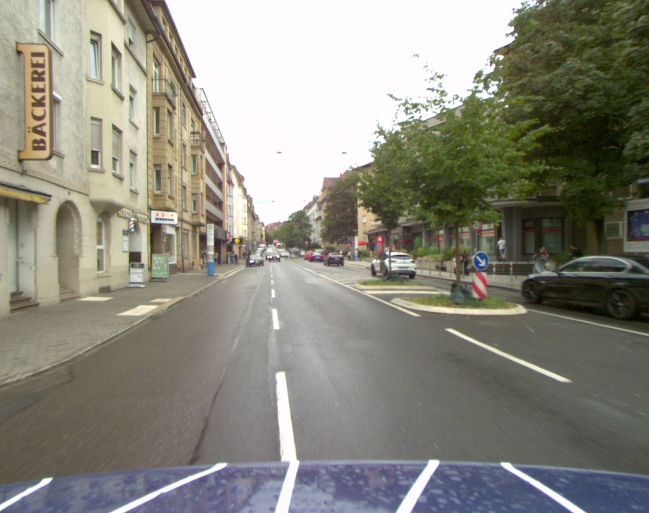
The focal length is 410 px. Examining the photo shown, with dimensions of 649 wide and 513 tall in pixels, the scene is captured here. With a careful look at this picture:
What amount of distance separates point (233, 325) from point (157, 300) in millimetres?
6517

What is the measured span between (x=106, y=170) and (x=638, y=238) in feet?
66.3

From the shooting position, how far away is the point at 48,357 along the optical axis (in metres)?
6.79

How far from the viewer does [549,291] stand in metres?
11.6

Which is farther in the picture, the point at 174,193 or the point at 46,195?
the point at 174,193

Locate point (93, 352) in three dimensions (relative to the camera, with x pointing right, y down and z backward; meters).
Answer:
(-4.22, 1.75, -7.20)

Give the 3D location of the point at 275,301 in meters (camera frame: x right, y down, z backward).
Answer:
(-1.73, 1.51, -13.89)

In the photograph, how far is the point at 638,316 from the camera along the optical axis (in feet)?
29.5

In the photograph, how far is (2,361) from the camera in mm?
6429

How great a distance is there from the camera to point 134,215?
18.9 meters

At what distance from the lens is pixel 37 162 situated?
1005cm

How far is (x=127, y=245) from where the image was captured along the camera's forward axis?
1793cm

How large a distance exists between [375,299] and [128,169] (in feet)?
42.6

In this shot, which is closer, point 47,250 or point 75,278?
point 47,250

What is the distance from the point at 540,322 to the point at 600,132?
437 inches

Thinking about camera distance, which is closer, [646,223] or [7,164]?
[7,164]

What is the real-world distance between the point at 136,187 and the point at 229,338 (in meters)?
14.8

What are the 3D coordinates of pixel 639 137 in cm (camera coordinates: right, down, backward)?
(962, -365, -1347)

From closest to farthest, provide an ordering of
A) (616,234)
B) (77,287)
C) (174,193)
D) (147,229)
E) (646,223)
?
(77,287)
(646,223)
(147,229)
(174,193)
(616,234)

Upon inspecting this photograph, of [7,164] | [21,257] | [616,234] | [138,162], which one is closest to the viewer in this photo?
[7,164]

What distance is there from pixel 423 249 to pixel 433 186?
88.9 feet

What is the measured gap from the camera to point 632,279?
9795mm

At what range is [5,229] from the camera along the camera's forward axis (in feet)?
31.7
